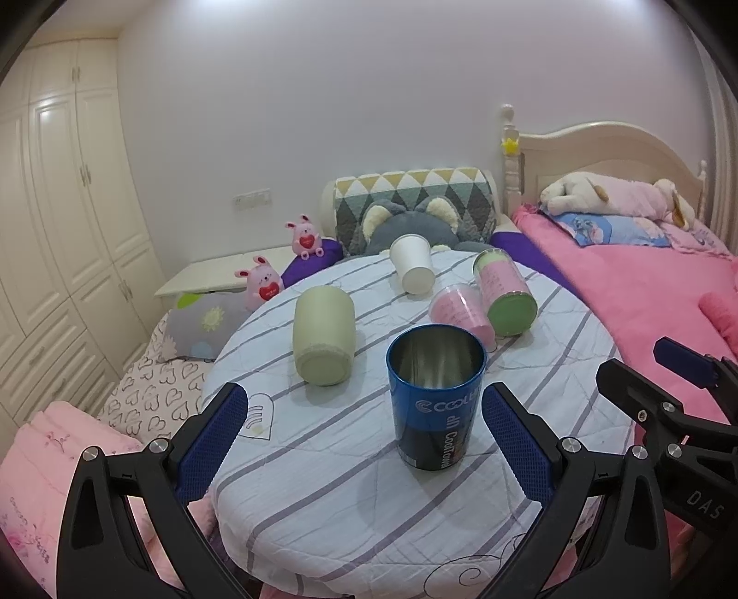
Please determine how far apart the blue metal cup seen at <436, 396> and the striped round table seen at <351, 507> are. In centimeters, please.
Estimated: 12.4 cm.
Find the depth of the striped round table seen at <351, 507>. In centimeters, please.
Somewhere near 18.2 cm.
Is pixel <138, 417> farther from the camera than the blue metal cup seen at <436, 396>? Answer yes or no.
yes
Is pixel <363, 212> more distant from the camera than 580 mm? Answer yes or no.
yes
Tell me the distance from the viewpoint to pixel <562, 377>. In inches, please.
It's 9.6 in away.
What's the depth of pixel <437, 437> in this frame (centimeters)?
Depth: 17.2 cm.
